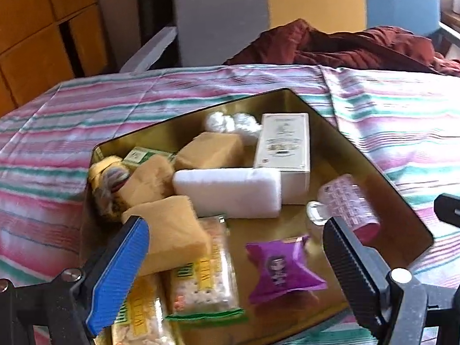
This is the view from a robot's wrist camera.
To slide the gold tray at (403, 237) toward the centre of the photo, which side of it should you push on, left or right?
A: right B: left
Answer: A
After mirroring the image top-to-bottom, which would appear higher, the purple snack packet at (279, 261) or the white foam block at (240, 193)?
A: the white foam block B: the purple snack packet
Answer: B
